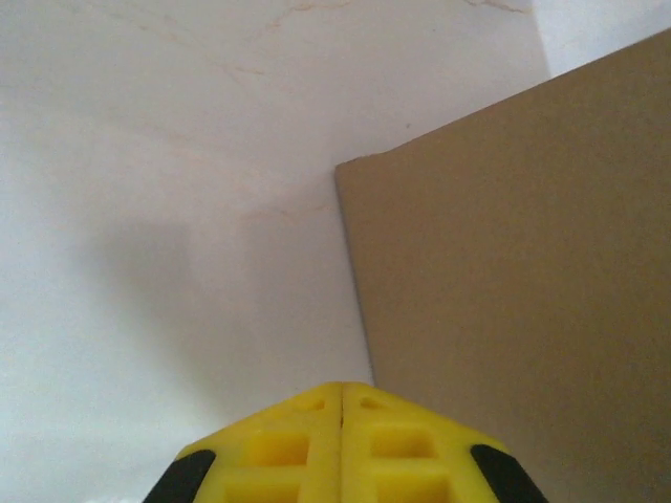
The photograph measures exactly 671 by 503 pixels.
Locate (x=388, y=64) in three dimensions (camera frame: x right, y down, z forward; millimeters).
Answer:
(20, -72, 158)

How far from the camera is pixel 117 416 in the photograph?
11.8 cm

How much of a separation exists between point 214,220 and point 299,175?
0.033 meters

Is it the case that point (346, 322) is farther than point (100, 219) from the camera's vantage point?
Yes

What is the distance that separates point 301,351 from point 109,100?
3.85 inches

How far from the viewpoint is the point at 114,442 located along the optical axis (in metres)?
0.117

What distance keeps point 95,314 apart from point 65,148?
4.7 centimetres

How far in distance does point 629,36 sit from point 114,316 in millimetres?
286

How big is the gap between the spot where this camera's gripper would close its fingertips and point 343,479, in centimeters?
3.7

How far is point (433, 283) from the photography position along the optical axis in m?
0.117

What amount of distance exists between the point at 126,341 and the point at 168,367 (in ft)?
0.047

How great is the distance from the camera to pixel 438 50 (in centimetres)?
16.9

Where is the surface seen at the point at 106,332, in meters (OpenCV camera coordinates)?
(-0.065, 0.023, 0.117)

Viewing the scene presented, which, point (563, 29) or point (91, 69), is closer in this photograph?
point (91, 69)

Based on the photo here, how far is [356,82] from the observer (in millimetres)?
153

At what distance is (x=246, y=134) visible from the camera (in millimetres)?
135

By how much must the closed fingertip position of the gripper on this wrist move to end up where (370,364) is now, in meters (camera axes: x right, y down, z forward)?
(0.011, 0.007, 0.060)

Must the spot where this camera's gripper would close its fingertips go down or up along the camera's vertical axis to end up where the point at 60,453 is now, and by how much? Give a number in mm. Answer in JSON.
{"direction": "down", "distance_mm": 21}

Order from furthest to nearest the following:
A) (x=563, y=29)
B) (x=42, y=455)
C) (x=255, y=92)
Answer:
(x=563, y=29), (x=255, y=92), (x=42, y=455)

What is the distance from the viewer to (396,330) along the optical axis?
13.5cm

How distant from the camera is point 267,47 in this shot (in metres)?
0.138

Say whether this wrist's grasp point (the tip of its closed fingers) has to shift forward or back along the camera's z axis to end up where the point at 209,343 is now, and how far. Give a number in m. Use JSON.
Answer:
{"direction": "forward", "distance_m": 0.035}

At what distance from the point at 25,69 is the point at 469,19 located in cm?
16.4

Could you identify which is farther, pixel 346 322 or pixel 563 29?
pixel 563 29

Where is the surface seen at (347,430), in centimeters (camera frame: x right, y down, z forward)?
(0.2, 3.0, 6.9)

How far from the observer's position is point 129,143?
12.0 centimetres

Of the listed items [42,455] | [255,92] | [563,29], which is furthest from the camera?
[563,29]
